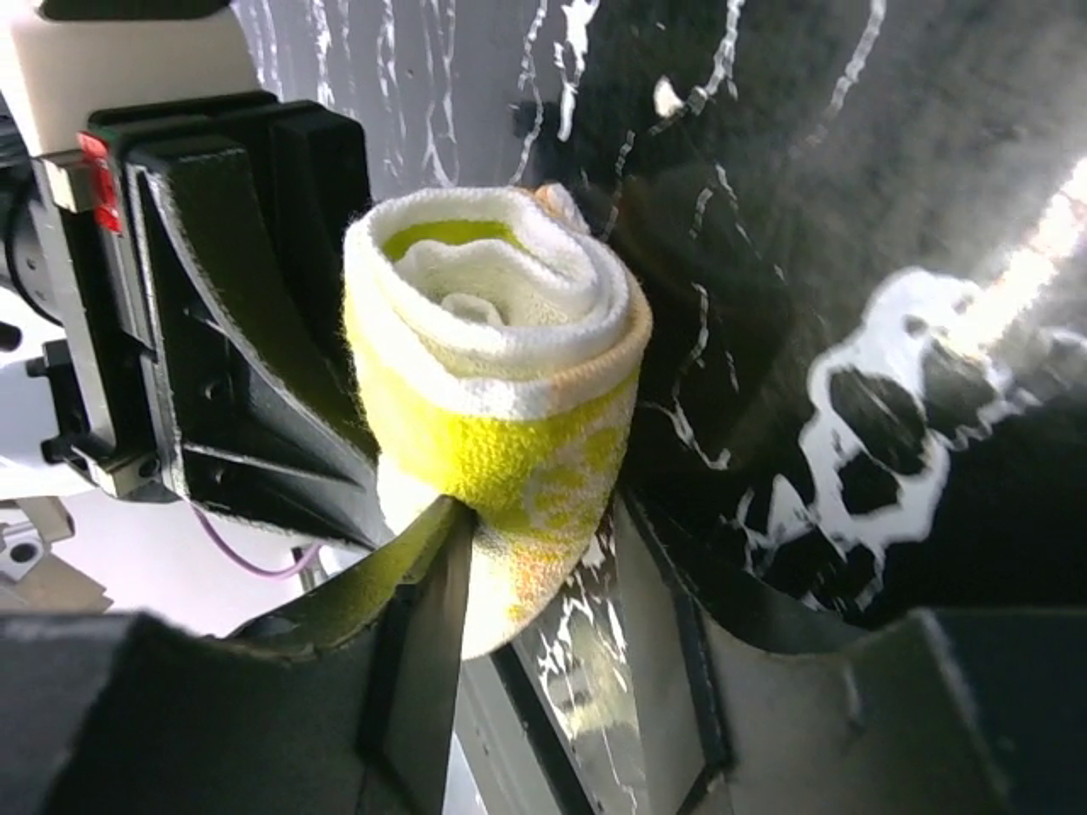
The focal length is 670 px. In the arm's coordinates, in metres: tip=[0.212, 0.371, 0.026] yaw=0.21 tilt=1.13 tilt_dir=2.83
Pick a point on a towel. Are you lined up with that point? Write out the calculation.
Towel: at (469, 326)
Spot straight below the gripper: (612, 481)
Error right in the image: about 0.018 m (measured parallel to the ground, though from here the point appears left of the landing spot)
Error up in the image: about 0.047 m
Image right, in the arm's axes = (cos(yaw), sin(yaw)) = (cos(0.21), sin(0.21)) = (0.978, 0.208)
Image up, in the arm's axes = (-sin(yaw), cos(yaw)) = (-0.208, 0.978)
Move = error right * image right + error up * image up = 0.018 * (0.978, 0.208) + 0.047 * (-0.208, 0.978) = (0.008, 0.050) m
Goal = tip + move = (0.212, 0.371) + (0.008, 0.050) = (0.220, 0.421) m
Length of the move = sqrt(0.008^2 + 0.050^2) = 0.051 m
Lined up (within 0.02 m)? 0.051 >= 0.02, so no
